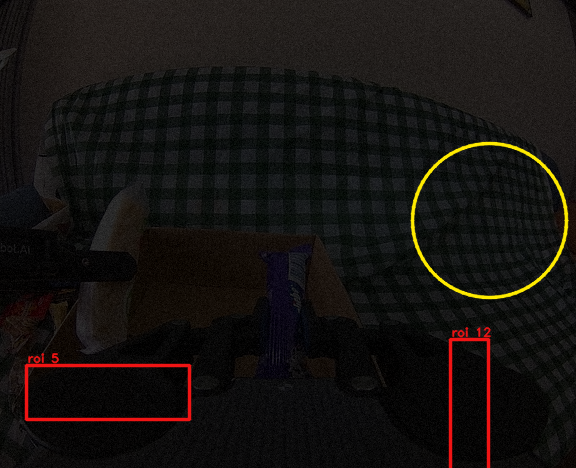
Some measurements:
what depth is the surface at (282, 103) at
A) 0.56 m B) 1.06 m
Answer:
A
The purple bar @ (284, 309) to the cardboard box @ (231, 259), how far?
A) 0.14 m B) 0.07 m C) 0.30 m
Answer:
C
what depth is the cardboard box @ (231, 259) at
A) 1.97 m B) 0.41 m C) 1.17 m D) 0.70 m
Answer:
B
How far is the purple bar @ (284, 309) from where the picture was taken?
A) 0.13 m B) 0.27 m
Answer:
A
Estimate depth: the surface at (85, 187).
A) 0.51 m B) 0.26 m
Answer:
A
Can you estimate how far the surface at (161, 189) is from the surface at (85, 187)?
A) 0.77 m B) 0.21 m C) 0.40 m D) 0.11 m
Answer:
B
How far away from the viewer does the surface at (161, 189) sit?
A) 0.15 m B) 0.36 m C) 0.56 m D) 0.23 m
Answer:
C
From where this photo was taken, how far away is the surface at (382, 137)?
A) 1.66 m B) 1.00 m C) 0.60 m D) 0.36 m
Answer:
C
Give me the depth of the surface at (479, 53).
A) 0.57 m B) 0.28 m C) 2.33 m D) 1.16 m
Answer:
A
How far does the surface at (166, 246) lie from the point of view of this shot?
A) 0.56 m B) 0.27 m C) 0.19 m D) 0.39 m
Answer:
D
